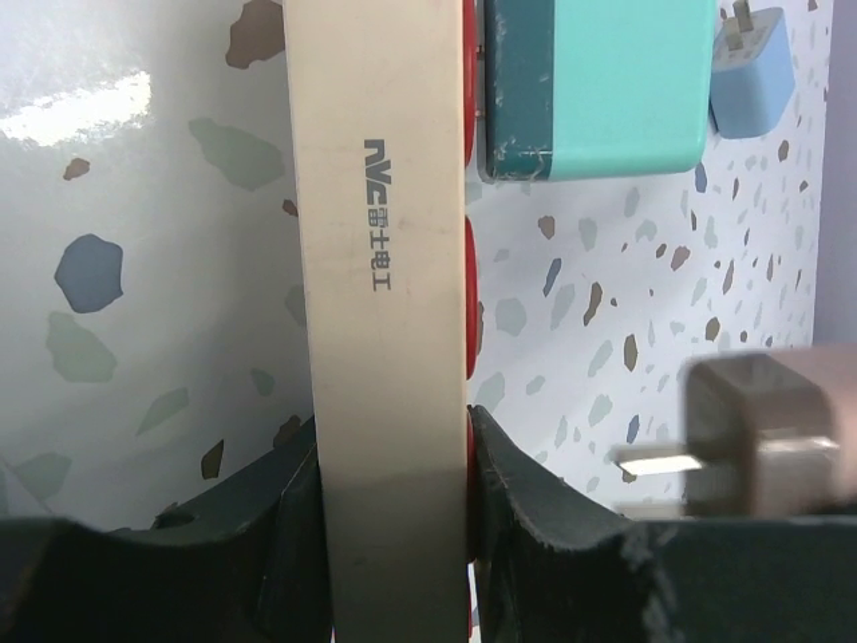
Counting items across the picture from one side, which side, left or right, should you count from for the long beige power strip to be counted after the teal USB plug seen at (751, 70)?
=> right
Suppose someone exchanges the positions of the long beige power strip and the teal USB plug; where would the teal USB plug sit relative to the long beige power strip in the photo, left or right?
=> left
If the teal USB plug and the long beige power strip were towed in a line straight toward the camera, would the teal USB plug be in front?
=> no
